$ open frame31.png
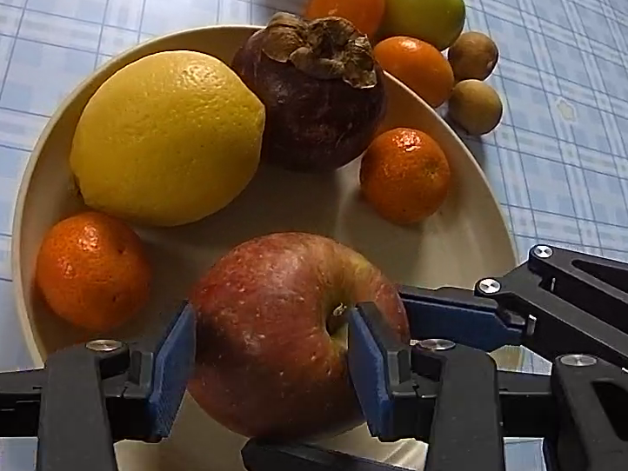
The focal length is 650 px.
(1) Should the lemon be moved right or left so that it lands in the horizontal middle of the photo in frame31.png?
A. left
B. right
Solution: B.
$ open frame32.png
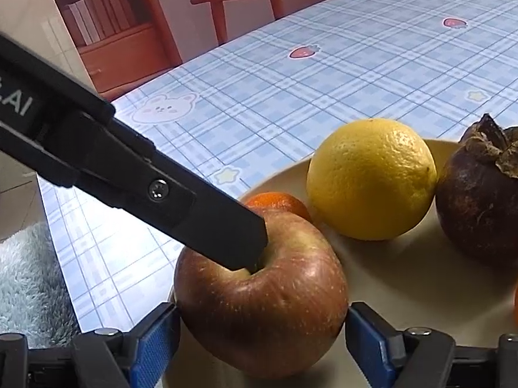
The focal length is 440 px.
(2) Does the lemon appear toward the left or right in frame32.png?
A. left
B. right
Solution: B.
